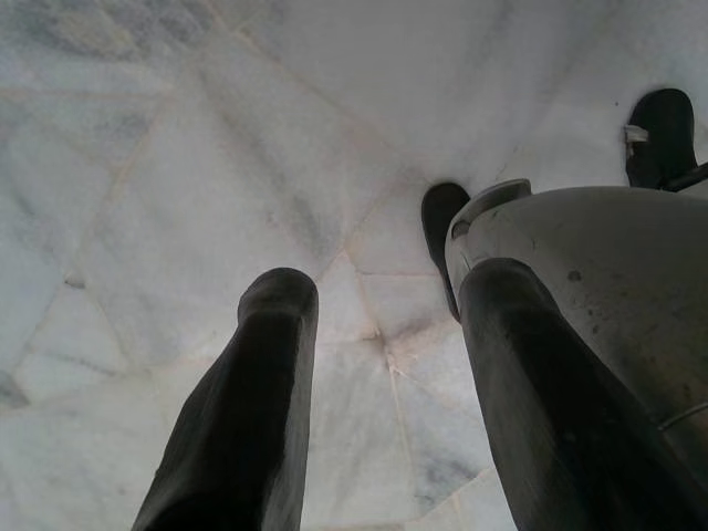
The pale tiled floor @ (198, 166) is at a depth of 58.2 centimeters.
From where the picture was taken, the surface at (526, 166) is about 55.2 centimeters away.
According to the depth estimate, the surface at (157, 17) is 55.3 centimeters from the camera.
